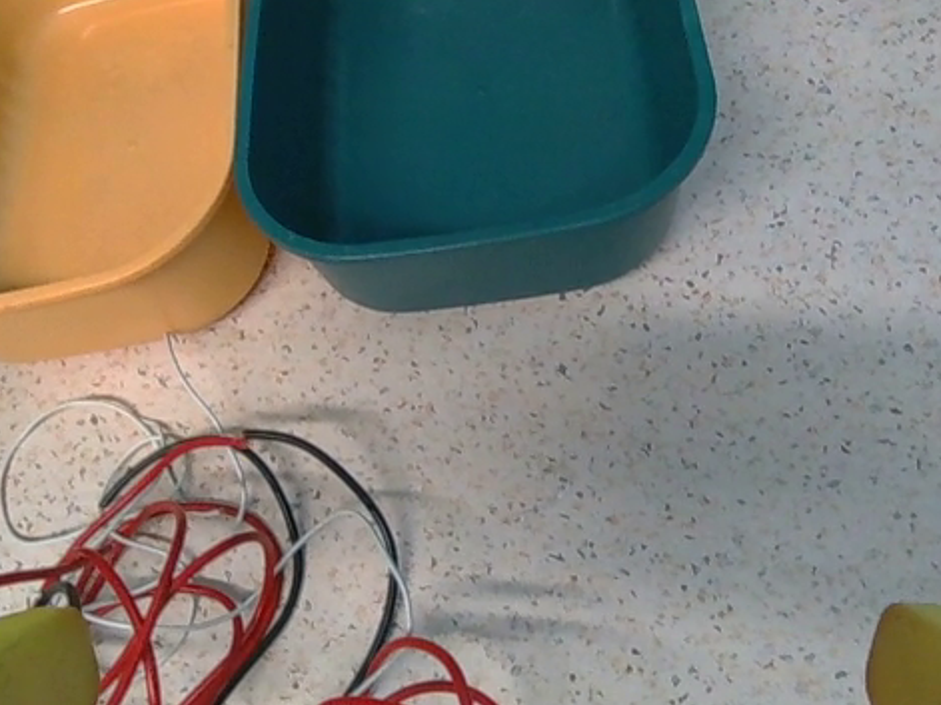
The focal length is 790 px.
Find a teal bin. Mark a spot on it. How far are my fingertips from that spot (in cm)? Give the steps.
Where the fingertips would meet: pixel (480, 647), depth: about 9.3 cm
Teal bin: pixel (476, 100), depth: about 34.7 cm
Forward = object depth - fingertip depth = 34.7 - 9.3 = 25.4 cm
Right of the fingertips: about 0.2 cm
Down from the fingertips: about -14.9 cm
Distance = sqrt(forward^2 + right^2 + down^2) = sqrt(25.4^2 + 0.2^2 + (-14.9)^2) = 29.4 cm
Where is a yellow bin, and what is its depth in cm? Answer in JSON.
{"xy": [36, 208], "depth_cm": 36.6}
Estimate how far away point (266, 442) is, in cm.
29.8
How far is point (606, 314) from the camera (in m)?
0.295
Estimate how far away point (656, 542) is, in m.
0.257
